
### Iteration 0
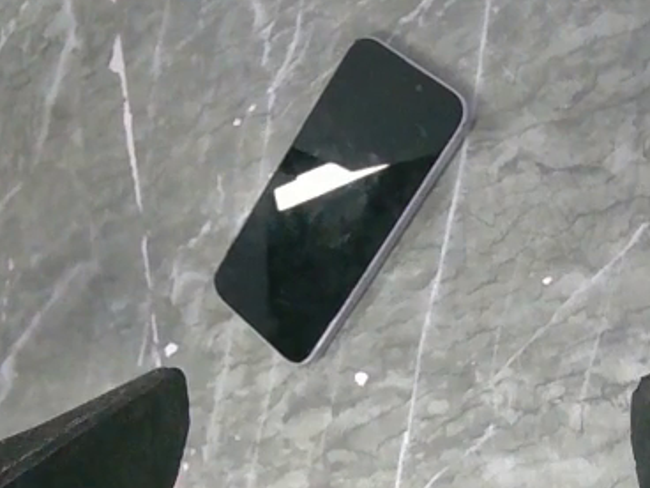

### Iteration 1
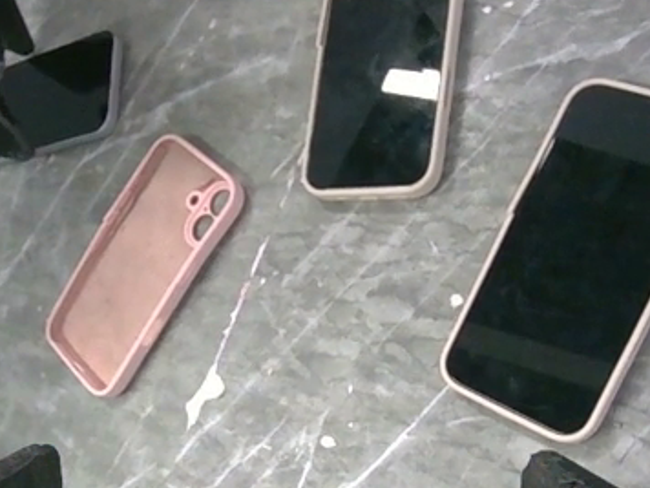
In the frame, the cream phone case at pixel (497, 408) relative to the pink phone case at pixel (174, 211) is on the right.
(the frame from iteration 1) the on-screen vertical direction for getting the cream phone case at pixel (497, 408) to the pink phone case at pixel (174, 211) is up
